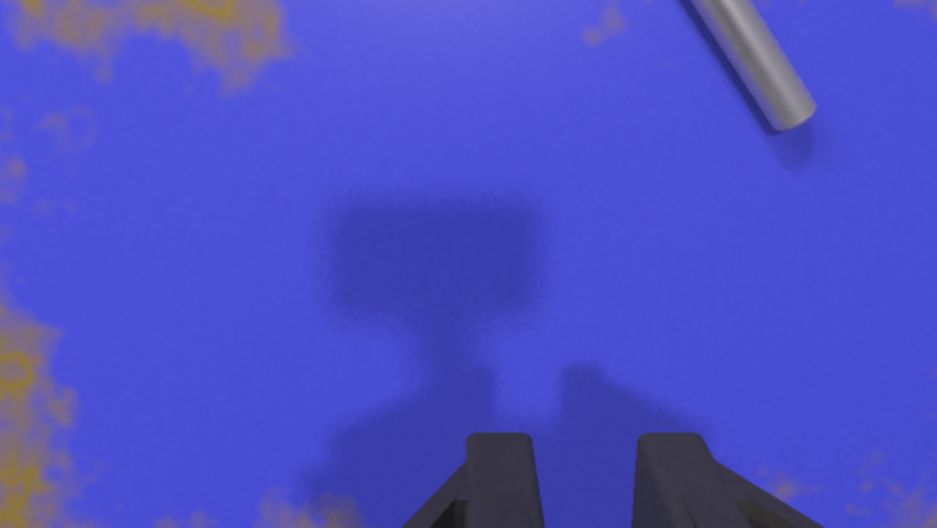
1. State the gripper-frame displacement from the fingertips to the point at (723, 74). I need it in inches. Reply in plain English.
Roughly 1.6 inches to the right, 2.2 inches up and 2.6 inches forward.
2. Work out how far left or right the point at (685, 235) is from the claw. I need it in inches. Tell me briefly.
Close to 1.3 inches to the right.
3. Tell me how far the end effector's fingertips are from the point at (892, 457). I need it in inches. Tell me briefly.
Something like 4.8 inches.
